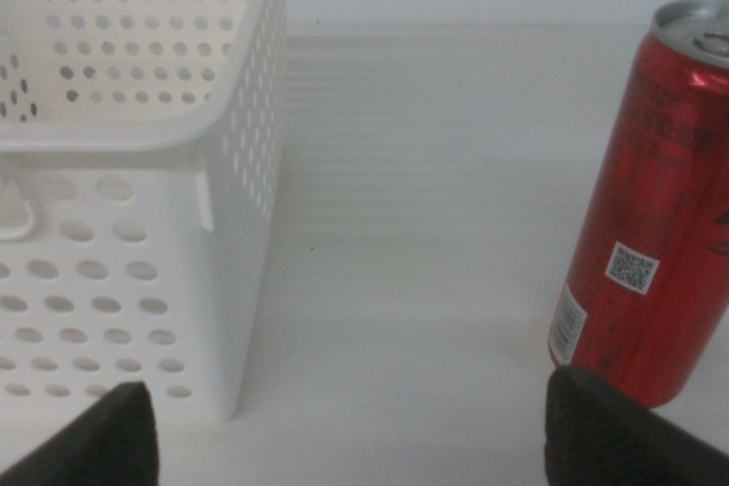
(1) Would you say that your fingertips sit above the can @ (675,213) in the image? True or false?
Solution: False.
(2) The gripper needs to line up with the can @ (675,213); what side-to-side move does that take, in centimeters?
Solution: 10.4 centimeters right, roughly.
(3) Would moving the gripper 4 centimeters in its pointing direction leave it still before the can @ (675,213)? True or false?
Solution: True.
